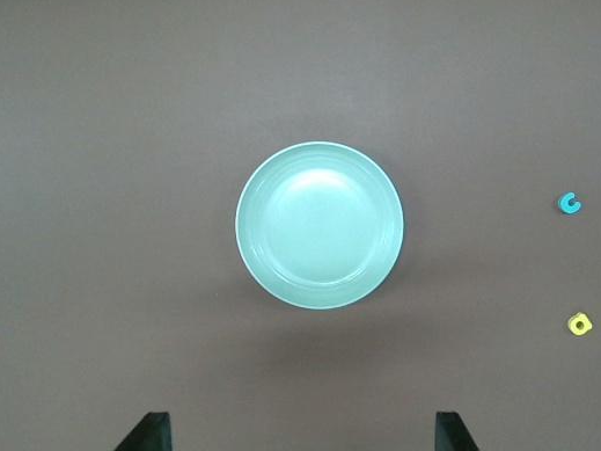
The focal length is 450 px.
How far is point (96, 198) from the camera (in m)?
0.549
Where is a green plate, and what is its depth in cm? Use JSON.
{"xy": [320, 215], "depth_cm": 54.7}
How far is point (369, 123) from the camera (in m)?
0.536
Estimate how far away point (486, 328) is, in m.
0.574
